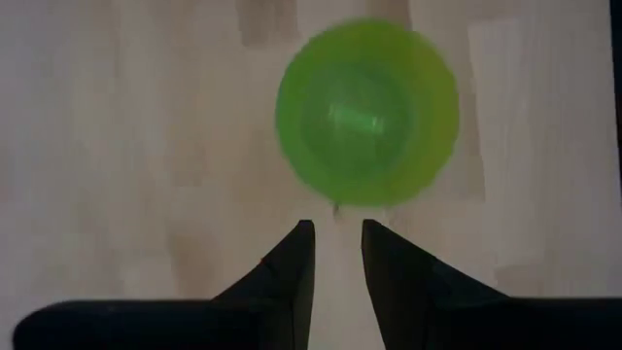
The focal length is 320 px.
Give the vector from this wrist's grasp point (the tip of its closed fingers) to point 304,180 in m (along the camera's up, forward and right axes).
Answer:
(0.017, 0.137, -0.017)

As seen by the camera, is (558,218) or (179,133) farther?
(558,218)

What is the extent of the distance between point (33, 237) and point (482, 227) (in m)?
0.363

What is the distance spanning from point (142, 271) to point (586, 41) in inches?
16.16

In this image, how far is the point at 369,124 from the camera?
0.248 meters

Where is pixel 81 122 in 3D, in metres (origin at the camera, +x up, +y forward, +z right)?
(0.042, 0.233, -0.174)

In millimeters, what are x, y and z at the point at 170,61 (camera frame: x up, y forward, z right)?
(87, 234, -107)

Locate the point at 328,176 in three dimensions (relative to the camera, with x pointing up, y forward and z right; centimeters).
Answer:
(0.1, 24.5, 1.2)

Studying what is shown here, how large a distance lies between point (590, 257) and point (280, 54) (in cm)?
32.4

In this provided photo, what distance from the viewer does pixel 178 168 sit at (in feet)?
0.797

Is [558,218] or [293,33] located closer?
[293,33]

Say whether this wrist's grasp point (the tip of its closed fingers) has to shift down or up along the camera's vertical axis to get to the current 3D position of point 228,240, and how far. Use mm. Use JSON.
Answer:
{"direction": "down", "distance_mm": 31}

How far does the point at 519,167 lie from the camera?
0.266m

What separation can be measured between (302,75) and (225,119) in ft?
0.223

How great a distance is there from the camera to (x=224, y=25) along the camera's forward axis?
23.4 cm

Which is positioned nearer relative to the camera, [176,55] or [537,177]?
[176,55]

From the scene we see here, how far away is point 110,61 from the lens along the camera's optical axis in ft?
0.757

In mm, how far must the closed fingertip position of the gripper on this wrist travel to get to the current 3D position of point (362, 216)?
153

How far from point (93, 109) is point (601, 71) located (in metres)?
0.411

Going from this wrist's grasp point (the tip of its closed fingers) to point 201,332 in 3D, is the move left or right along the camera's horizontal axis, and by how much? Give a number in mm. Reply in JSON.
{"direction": "left", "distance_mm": 23}

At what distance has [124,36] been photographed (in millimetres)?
230

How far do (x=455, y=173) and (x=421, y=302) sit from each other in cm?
22.4

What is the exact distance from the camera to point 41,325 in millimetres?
35

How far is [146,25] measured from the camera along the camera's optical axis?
0.230m

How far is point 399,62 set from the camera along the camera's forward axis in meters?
0.242
